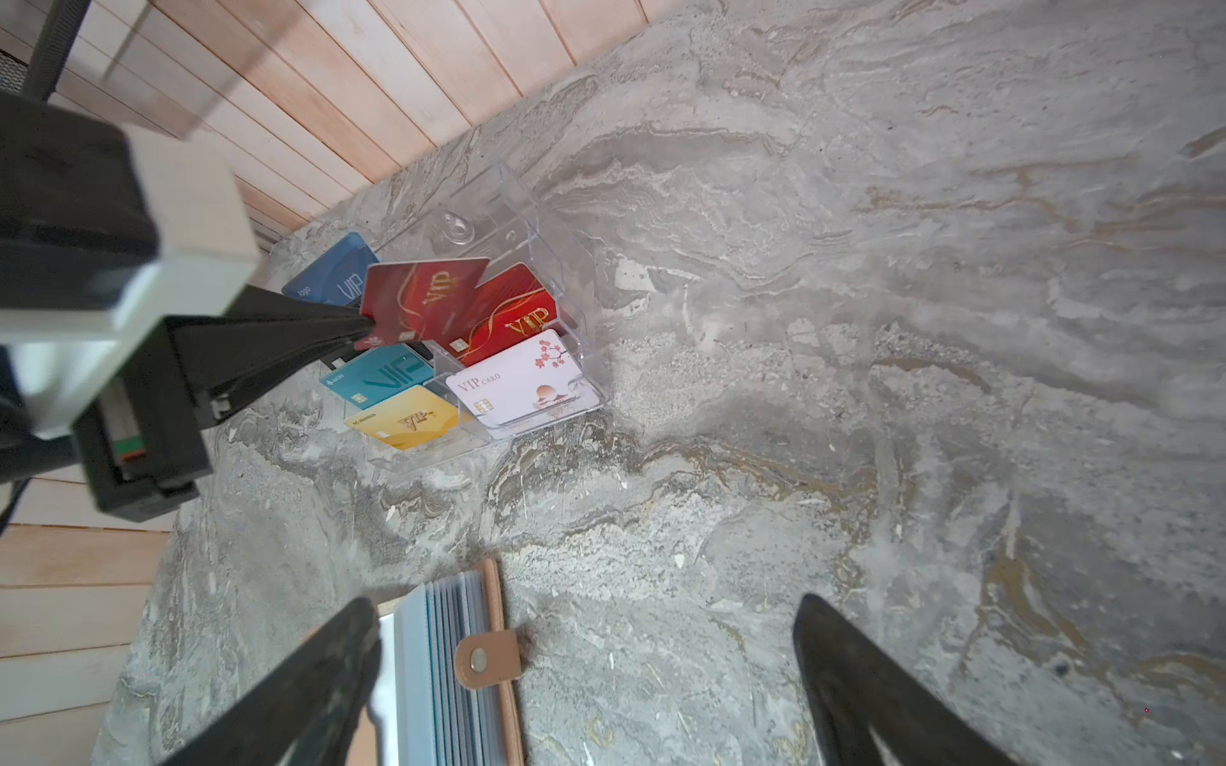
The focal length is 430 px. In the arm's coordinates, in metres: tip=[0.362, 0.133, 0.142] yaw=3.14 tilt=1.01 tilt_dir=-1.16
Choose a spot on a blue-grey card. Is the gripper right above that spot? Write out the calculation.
Blue-grey card: pixel (329, 280)
Going straight down, the gripper lands at: (735, 597)
Offset right in the image ≈ -0.212 m
Offset up in the image ≈ 0.183 m
Image right, in the arm's axes = (cos(yaw), sin(yaw)) = (cos(3.14), sin(3.14)) = (-1.000, 0.002)
Image up, in the arm's axes = (-sin(yaw), cos(yaw)) = (-0.002, -1.000)
Move = offset right * image right + offset up * image up = -0.212 * (-1.000, 0.002) + 0.183 * (-0.002, -1.000) = (0.212, -0.183) m
New position = tip + move = (0.362, 0.133) + (0.212, -0.183) = (0.574, -0.050) m
Distance to move = sqrt(0.212^2 + (-0.183)^2) = 0.280 m
Lined up (within 0.02 m)? 0.280 >= 0.02, so no
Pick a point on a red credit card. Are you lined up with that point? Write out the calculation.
Red credit card: pixel (419, 296)
Going straight down, the gripper lands at: (735, 597)
Offset right in the image ≈ -0.104 m
Offset up in the image ≈ 0.128 m
Image right, in the arm's axes = (cos(yaw), sin(yaw)) = (cos(3.14), sin(3.14)) = (-1.000, 0.002)
Image up, in the arm's axes = (-sin(yaw), cos(yaw)) = (-0.002, -1.000)
Move = offset right * image right + offset up * image up = -0.104 * (-1.000, 0.002) + 0.128 * (-0.002, -1.000) = (0.104, -0.128) m
New position = tip + move = (0.362, 0.133) + (0.104, -0.128) = (0.466, 0.005) m
Distance to move = sqrt(0.104^2 + (-0.128)^2) = 0.165 m
Lined up (within 0.02 m)? 0.165 >= 0.02, so no
